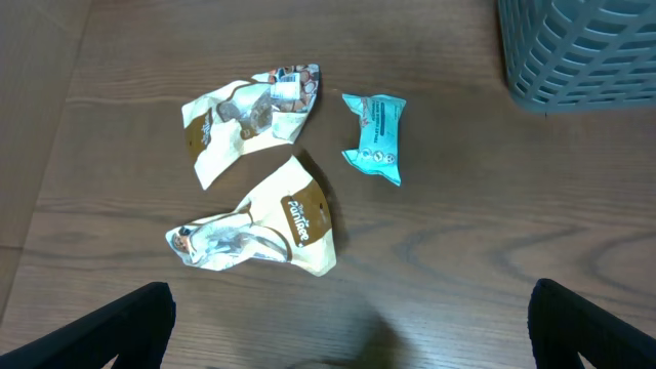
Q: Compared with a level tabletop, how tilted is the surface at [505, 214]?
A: 0 degrees
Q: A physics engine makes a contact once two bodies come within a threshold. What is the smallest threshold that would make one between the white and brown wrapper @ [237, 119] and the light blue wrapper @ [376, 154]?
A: 4.3 cm
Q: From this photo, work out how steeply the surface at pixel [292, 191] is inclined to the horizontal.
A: 10 degrees
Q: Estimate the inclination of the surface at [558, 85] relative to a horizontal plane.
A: 80 degrees
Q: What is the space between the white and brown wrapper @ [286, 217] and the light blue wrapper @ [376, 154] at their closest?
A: 4.7 cm
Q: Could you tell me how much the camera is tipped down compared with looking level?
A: 72 degrees
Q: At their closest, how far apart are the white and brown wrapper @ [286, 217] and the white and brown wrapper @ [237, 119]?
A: 3.5 cm
